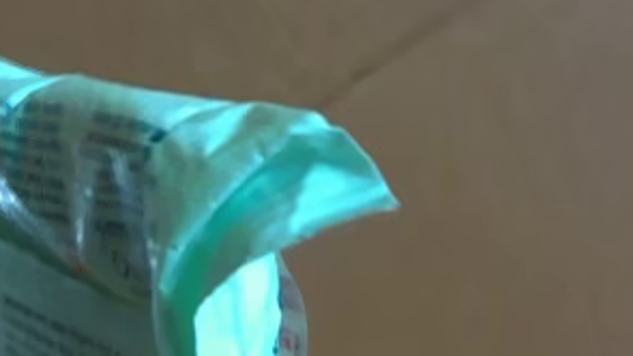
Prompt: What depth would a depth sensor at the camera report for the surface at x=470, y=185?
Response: about 28.5 cm

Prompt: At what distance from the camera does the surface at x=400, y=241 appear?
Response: about 30.0 cm

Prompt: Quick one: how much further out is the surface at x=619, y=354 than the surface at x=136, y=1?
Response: about 6.0 cm

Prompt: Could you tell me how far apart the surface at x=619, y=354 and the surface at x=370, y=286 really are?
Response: about 10.8 cm

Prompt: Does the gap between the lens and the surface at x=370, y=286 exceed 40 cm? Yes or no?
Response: no

